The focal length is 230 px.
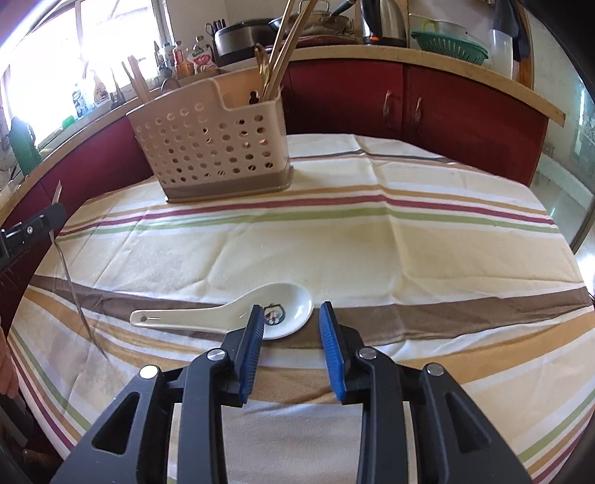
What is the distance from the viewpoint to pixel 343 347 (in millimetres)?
83

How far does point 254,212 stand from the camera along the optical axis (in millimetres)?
234

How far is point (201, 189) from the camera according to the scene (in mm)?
261

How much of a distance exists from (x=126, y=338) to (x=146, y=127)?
22.8cm

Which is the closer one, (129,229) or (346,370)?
(346,370)

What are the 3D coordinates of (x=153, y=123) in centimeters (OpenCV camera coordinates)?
(-15.5, -14.8, 19.1)

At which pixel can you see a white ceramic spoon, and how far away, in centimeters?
(238, 314), 15.5 centimeters

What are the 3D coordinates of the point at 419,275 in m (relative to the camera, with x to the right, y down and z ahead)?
(0.100, 0.016, 0.156)

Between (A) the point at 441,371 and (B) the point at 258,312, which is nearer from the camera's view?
(A) the point at 441,371

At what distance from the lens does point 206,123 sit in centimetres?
19.3

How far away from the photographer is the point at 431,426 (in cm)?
4.5

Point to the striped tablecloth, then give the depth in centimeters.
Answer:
(409, 238), 18.2 centimeters

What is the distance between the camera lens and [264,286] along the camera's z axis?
164 millimetres

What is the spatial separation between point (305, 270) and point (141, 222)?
0.800 feet

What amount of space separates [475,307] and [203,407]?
18.3cm

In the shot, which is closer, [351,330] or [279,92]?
[351,330]

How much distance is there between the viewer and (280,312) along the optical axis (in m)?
0.152

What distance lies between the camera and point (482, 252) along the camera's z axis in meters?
0.158

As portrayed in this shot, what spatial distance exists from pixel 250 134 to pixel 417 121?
1.488 ft

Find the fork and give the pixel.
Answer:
[77,306]
